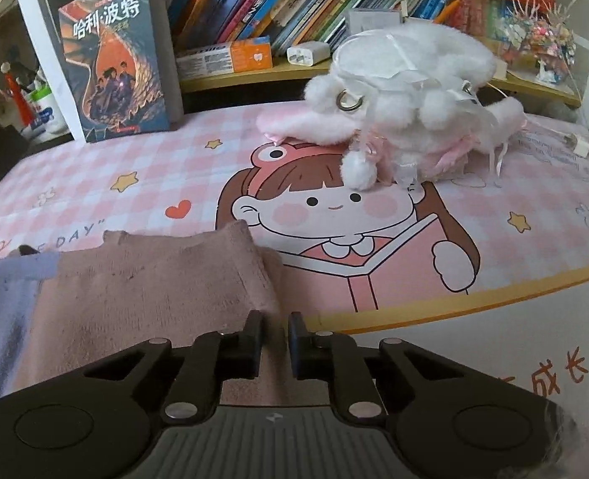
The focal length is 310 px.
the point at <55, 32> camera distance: 10.9 inches
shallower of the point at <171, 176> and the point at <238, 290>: the point at <238, 290>
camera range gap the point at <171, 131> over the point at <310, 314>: 7.1 inches
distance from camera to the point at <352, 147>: 10.7 inches
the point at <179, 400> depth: 2.2 inches
